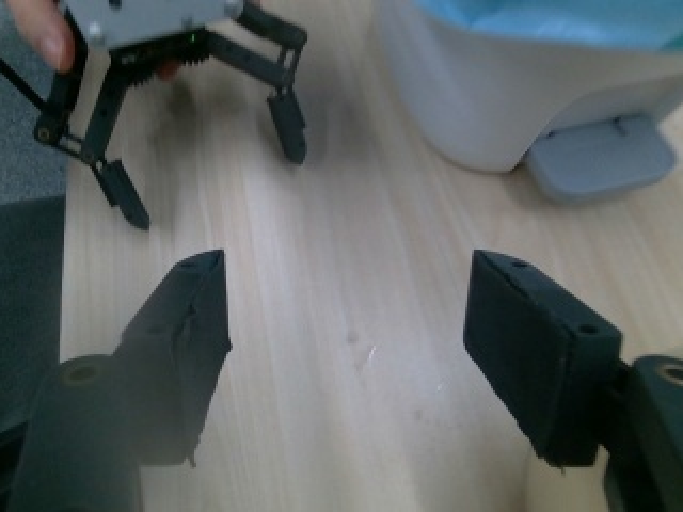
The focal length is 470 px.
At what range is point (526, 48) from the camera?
19.0 centimetres

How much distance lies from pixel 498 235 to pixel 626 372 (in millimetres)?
197

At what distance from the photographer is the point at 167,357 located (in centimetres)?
6.7

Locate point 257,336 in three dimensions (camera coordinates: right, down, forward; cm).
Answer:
(-4.4, 4.1, 23.7)

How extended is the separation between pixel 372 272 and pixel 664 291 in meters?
0.151

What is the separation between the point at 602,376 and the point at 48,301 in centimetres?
34.9

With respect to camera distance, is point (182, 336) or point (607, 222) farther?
point (607, 222)

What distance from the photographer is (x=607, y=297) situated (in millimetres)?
250

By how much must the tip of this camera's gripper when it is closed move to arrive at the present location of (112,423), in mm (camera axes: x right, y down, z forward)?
(-28, 14, -58)

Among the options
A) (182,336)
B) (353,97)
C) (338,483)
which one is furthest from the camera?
(353,97)

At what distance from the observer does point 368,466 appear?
0.213 m

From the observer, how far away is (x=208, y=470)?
8.26 inches

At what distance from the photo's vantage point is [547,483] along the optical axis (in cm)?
19.5

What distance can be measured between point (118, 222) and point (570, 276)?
0.253m

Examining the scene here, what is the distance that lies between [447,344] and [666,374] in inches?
6.78

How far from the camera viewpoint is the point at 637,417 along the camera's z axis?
0.214 ft

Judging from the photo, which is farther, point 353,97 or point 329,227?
point 353,97

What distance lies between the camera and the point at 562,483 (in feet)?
0.601

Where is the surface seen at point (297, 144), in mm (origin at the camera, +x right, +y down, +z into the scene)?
(-25, -64, 262)

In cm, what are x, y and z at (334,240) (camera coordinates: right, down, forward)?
(-0.5, -0.9, 26.0)

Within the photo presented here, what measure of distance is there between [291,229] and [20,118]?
1.200m

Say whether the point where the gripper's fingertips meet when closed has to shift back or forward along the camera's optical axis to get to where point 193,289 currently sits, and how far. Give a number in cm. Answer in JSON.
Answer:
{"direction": "back", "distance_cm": 3.0}

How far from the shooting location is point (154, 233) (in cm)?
26.0

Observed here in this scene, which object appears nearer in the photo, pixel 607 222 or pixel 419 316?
pixel 419 316

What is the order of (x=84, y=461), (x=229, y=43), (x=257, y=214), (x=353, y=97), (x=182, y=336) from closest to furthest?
(x=84, y=461)
(x=182, y=336)
(x=229, y=43)
(x=257, y=214)
(x=353, y=97)

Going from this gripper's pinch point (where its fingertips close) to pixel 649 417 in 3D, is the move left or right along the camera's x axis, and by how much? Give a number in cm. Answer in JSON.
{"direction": "right", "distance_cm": 3.9}

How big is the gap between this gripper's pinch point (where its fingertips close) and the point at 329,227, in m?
0.153
